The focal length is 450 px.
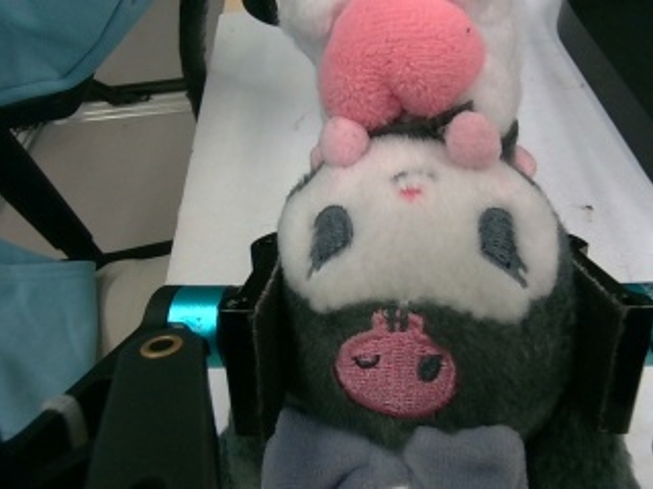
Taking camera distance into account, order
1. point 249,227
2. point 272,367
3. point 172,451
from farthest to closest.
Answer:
1. point 249,227
2. point 272,367
3. point 172,451

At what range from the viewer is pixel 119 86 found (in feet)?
4.278

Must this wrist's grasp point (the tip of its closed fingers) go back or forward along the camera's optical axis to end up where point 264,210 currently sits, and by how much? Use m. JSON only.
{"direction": "forward", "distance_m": 0.181}

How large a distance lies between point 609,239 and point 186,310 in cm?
24.5

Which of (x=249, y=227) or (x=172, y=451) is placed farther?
(x=249, y=227)

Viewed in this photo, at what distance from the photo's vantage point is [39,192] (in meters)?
0.594

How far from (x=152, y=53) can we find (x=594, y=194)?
4.658 ft

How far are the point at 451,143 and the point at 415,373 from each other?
3.3cm

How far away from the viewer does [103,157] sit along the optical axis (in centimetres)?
118.8

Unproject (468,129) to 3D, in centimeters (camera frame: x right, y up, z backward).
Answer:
(2.1, 1.7, -6.2)

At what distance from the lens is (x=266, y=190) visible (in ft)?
0.994

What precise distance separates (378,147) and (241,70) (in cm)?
35.7

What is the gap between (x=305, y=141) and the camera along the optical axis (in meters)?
0.324

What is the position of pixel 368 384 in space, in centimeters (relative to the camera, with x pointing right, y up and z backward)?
(0.6, -1.9, -6.1)

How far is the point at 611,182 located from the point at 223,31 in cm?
36.3

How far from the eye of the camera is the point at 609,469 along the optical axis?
0.207 feet

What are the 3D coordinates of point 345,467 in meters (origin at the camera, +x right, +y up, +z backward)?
(0.003, -0.032, -0.064)

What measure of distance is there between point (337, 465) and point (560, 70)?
13.82 inches

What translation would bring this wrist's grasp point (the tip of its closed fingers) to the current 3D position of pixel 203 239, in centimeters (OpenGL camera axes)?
(-9.6, 1.0, -17.6)

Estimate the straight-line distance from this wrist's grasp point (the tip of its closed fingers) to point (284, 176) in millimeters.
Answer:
209

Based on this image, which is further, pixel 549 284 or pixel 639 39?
pixel 639 39

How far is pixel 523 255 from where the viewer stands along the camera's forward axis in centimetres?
5.9

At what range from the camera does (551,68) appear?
32.2 cm

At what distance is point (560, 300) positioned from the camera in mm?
61

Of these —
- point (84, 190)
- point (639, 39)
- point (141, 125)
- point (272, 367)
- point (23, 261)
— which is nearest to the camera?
point (272, 367)

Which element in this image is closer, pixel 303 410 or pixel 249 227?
pixel 303 410

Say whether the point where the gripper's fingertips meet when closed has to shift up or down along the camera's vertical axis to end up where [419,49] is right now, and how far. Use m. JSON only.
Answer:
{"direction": "up", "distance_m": 0.034}
